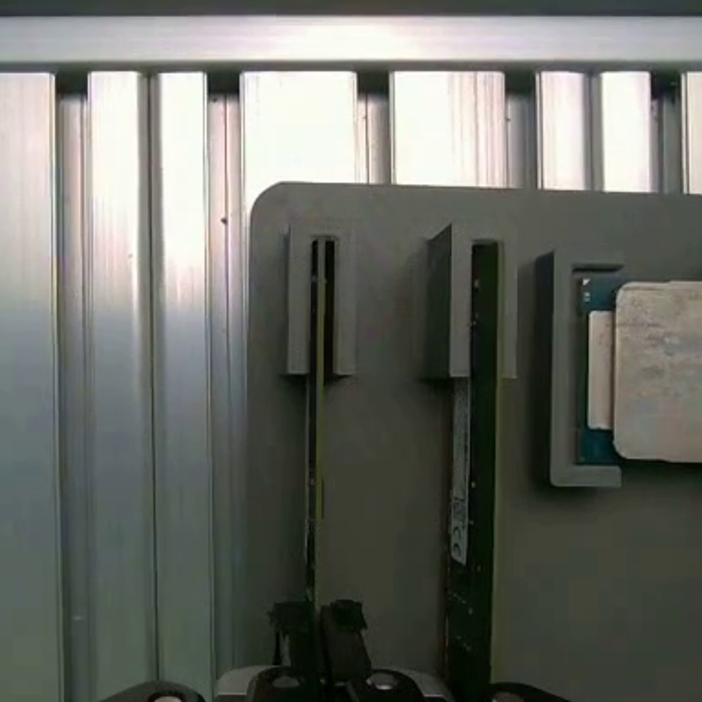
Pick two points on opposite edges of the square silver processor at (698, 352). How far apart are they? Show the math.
Physical size ≈ 4.3 cm
Edges: (698, 282), (698, 461)
Size in pixels = 461 - 282 = 179 px
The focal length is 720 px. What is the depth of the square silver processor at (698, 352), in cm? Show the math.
Depth = focal length · physical size / size in pixels = 720 · 4.3 / 179 = 17.3 cm
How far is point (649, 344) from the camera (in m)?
0.171
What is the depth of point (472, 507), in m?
0.167
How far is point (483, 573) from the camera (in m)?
0.161
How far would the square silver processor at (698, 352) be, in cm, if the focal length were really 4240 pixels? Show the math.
Depth = focal length · physical size / size in pixels = 4240 · 4.3 / 179 = 101.9 cm
